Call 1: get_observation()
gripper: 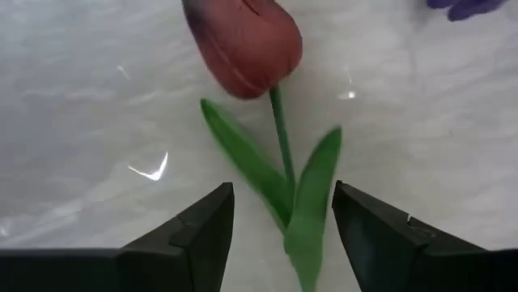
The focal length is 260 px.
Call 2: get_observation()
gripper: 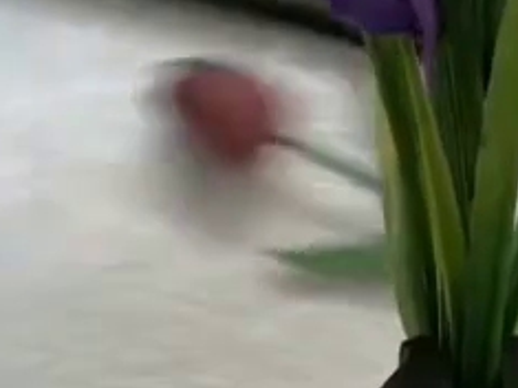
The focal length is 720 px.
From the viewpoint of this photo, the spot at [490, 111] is 9.3 centimetres away.
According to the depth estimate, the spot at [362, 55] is 28.4 centimetres from the camera.
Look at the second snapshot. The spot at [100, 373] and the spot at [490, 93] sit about 18.2 centimetres from each other.
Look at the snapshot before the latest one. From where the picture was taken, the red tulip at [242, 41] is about 8.4 centimetres away.
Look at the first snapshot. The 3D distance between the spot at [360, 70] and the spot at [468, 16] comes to 4.6 centimetres.
